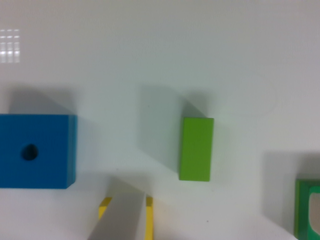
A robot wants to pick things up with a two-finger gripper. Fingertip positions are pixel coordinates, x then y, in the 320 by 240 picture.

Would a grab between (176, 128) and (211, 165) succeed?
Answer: No

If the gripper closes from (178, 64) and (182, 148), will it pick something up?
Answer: No

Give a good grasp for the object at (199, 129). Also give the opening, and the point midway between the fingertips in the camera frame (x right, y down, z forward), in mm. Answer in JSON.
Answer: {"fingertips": [[168, 145], [219, 148]], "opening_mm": 51, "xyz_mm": [34, 28, 307]}

